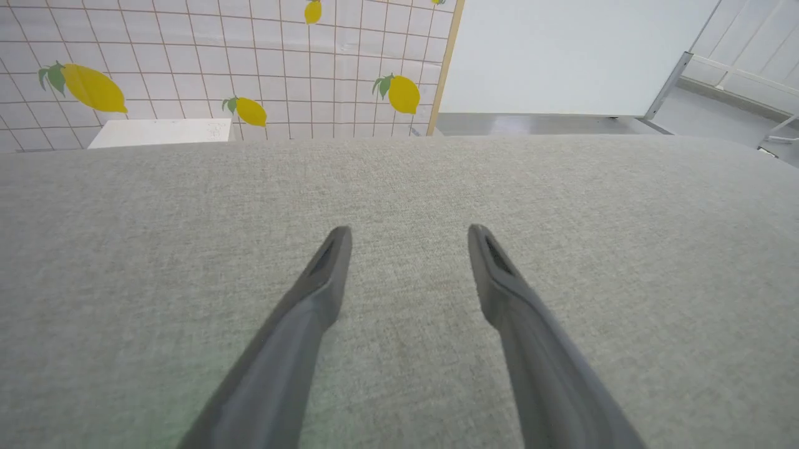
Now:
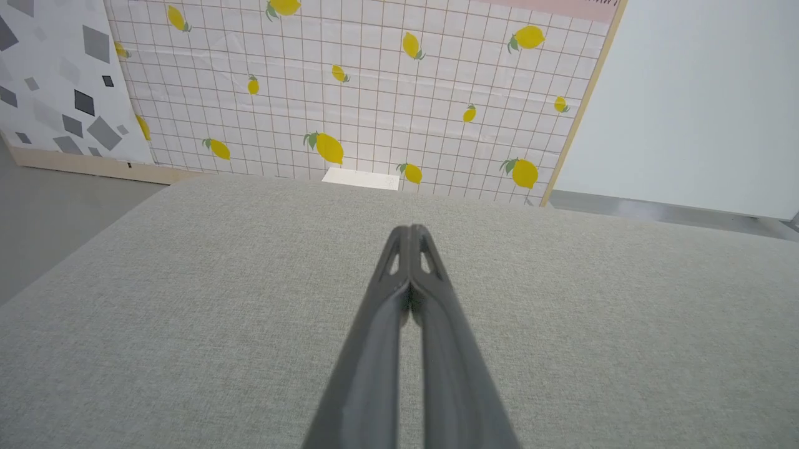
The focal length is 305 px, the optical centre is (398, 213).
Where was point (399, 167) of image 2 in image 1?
[227, 104]
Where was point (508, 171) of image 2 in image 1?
[383, 93]
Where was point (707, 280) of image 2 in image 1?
[721, 228]
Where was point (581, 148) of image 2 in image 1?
[461, 59]
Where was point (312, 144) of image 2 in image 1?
[59, 87]
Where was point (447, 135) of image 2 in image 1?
[287, 47]
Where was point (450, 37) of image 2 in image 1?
out of view
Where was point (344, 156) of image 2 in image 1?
[126, 99]
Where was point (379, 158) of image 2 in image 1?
[188, 95]
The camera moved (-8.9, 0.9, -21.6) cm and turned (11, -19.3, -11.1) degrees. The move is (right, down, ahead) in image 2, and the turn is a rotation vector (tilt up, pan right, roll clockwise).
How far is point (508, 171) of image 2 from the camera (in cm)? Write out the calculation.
Match in image 1: (383, 93)
Lens distortion: small
Corrected for the turn = (383, 93) rotated by (-11, 19.3, 11.1) degrees = (504, 162)
Disparity in y = 162 - 171 = -9 px, too small to triangulate
Depth ≈ 91.9 cm
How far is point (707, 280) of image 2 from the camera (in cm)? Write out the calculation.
Match in image 1: (721, 228)
Lens distortion: too large to triangulate
Depth ≈ 31.5 cm
